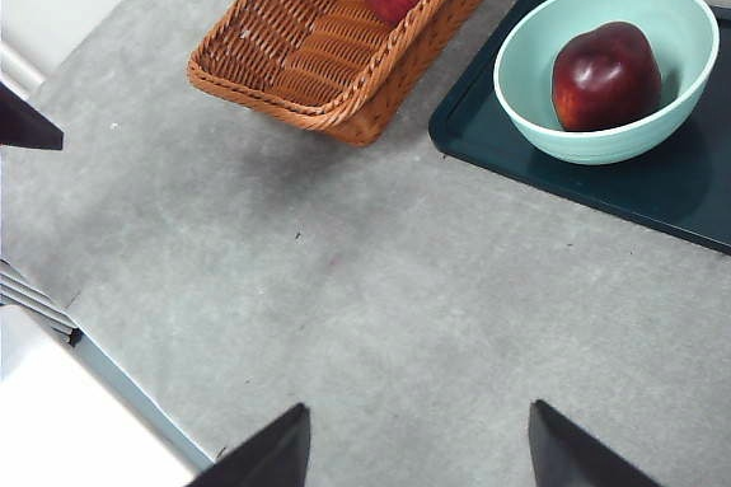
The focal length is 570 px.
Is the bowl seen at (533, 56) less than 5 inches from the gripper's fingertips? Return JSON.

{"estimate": false}

